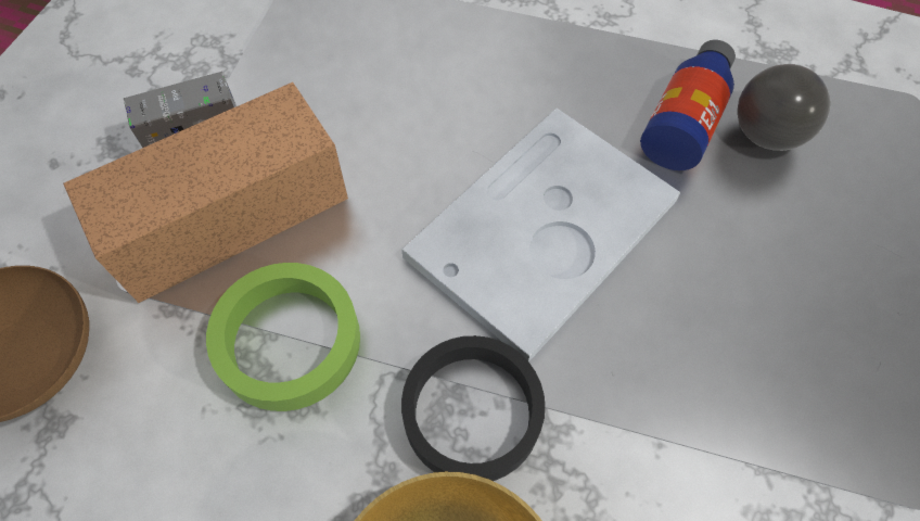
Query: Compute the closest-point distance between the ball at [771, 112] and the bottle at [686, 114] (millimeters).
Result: 7 millimetres
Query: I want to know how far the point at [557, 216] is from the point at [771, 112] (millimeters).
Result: 180 millimetres
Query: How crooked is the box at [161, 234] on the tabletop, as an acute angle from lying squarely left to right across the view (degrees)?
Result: 32°
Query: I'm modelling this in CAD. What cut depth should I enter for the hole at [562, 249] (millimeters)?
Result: 6 millimetres
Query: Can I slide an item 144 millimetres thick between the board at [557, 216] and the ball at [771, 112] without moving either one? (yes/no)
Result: no
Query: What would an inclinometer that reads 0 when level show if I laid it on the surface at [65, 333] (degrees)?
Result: 22°
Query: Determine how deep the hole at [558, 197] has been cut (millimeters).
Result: 4 millimetres
